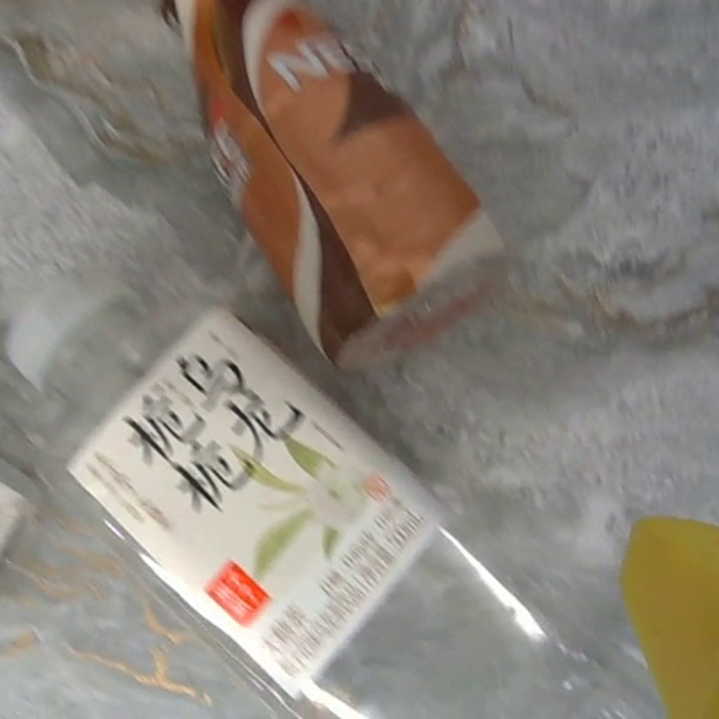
Does shifting the gripper leftward increase its distance from the orange-brown-labelled bottle?
[A] Yes
[B] No
Answer: [A] Yes
With respect to the orange-brown-labelled bottle seen at <328, 188>, what is the relative position of the white flower label seen at <257, 516> along the camera's left/right, up/down and forward/back axes?
[A] 1.7 centimetres to the left / 8.1 centimetres down / 0.1 centimetres forward
[B] 1.7 centimetres to the left / 8.1 centimetres up / 0.1 centimetres forward
Answer: [A] 1.7 centimetres to the left / 8.1 centimetres down / 0.1 centimetres forward
